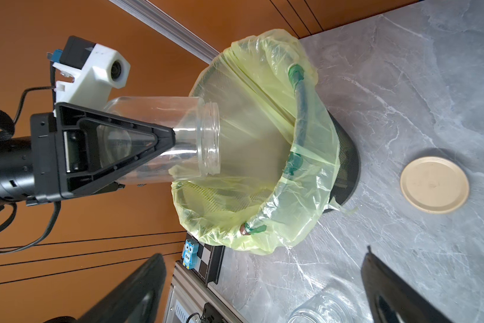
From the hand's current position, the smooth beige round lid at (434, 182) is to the right.
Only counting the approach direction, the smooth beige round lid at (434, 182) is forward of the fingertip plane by 18.8 cm.
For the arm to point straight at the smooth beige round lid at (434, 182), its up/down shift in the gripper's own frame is 8.6 cm down.
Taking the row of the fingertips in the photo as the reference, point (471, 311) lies below it.
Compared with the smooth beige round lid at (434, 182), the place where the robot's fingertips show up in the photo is lower.
